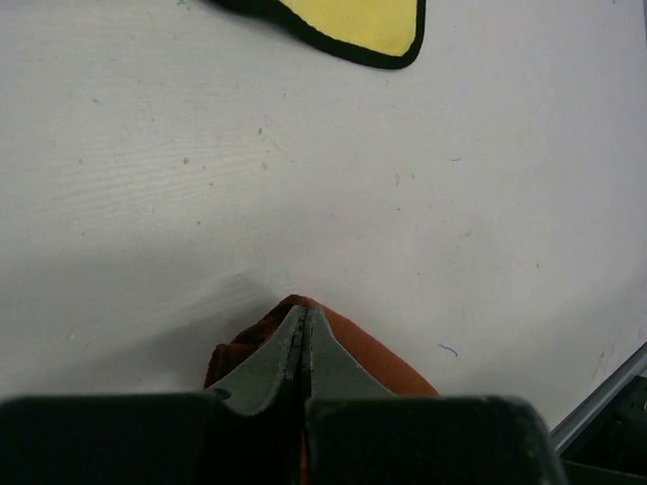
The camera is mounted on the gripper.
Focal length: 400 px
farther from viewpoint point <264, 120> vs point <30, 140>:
point <264, 120>
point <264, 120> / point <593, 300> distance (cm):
40.7
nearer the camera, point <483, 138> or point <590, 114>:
point <483, 138>
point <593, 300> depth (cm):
42.6
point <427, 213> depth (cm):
28.6
